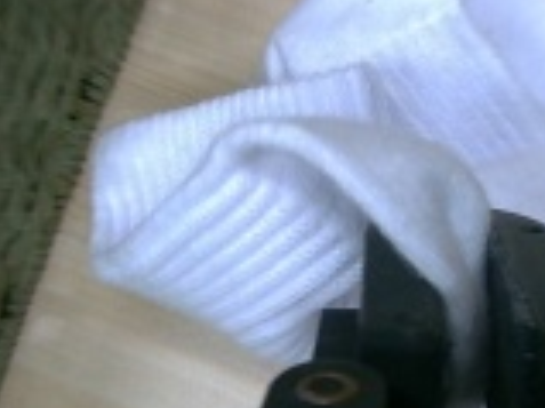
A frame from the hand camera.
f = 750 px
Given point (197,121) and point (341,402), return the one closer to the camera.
Point (341,402).
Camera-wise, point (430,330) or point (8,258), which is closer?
Point (430,330).
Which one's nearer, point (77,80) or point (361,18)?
Point (361,18).
